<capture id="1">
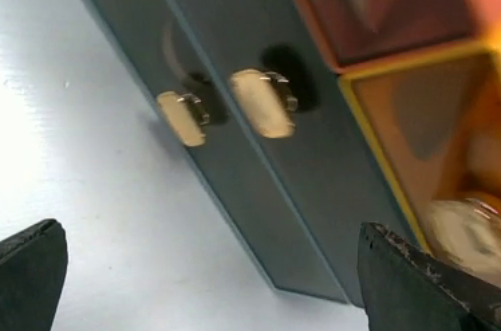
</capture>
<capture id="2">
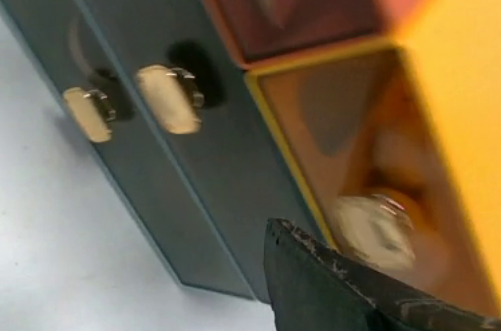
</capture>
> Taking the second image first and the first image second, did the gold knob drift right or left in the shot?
right
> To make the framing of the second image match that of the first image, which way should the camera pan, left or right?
left
